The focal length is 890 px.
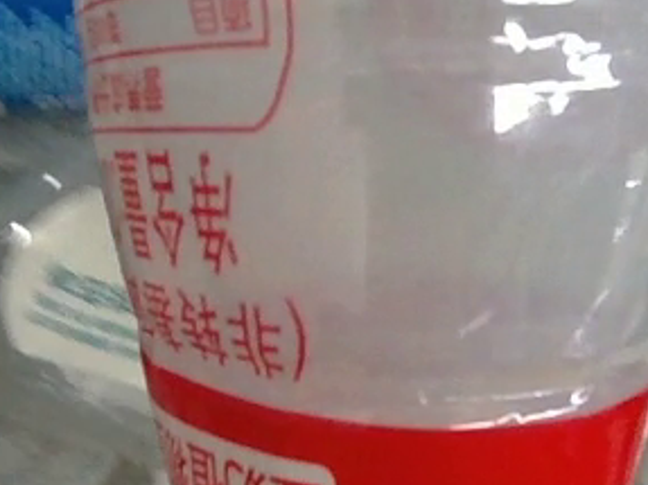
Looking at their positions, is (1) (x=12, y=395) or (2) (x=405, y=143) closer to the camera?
(2) (x=405, y=143)

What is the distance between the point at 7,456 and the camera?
0.23 meters

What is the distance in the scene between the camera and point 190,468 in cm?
6.0

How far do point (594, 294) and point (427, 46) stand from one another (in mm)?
18

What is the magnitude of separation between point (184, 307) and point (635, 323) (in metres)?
0.03

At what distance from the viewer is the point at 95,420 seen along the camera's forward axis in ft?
0.79

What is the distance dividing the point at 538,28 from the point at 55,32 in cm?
21.1

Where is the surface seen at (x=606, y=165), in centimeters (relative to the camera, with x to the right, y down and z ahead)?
(1.6, -0.4, 4.9)

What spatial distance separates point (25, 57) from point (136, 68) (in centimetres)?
19.9

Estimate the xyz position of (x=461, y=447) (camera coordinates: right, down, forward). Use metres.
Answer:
(0.008, 0.012, 0.052)

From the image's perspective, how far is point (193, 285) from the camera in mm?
54

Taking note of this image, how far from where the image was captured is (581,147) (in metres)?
0.05

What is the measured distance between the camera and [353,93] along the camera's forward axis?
0.153 ft

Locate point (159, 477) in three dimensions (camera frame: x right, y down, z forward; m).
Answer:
(-0.044, 0.063, 0.241)

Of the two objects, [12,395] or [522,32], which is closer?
[522,32]

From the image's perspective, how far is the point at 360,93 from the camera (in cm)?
4.7

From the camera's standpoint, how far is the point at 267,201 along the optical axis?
0.05m

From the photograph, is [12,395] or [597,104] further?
[12,395]

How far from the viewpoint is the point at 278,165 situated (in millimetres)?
48
